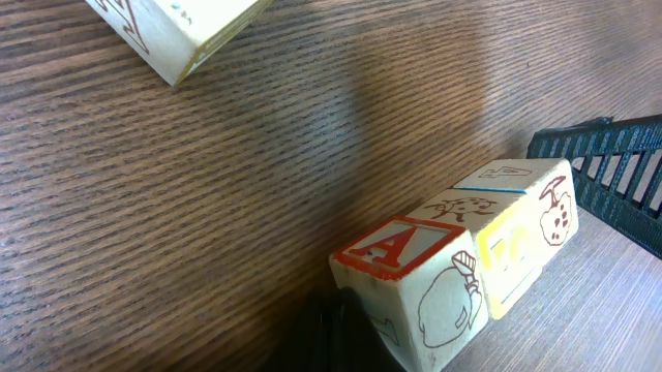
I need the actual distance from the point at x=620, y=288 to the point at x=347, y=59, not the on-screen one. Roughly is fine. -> 27 centimeters
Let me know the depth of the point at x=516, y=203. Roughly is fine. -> 10 centimeters
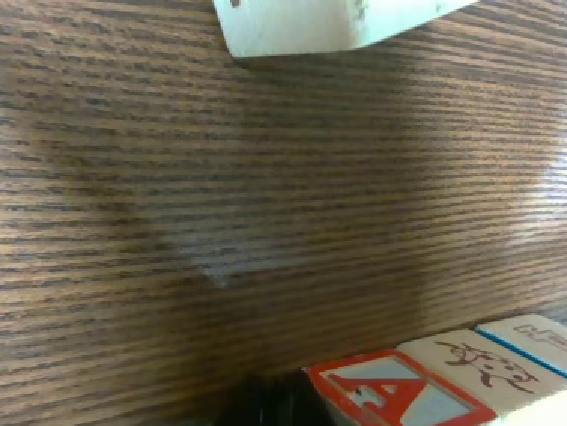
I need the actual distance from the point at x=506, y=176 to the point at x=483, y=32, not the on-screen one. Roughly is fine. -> 4 centimeters
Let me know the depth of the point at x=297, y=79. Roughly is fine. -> 9 centimeters
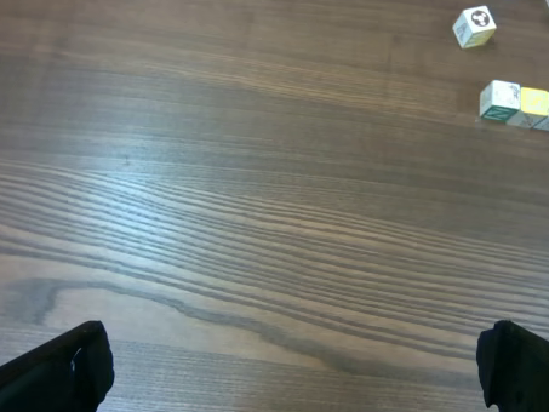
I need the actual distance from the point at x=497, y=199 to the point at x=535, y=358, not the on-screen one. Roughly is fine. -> 37 centimeters
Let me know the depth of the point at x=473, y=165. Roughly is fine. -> 40 centimeters
